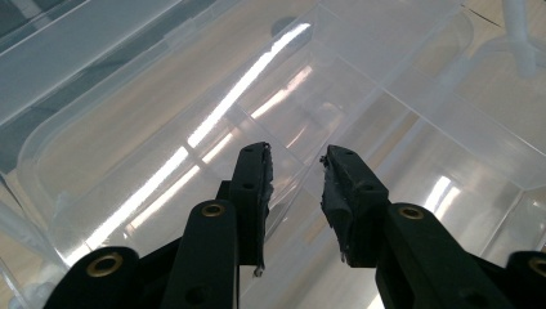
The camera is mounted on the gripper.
<question>Where in the image can you see any box?</question>
<answer>x=359, y=102</answer>
<question>What's the range from the camera to the spot at x=157, y=79, in millimetres?</question>
<answer>From the viewpoint of this photo, the spot at x=157, y=79 is 303 mm away.</answer>
<question>What distance is the spot at x=338, y=19 from the camera at, in millimetres?</question>
<answer>In this image, the depth of the spot at x=338, y=19 is roughly 341 mm.</answer>
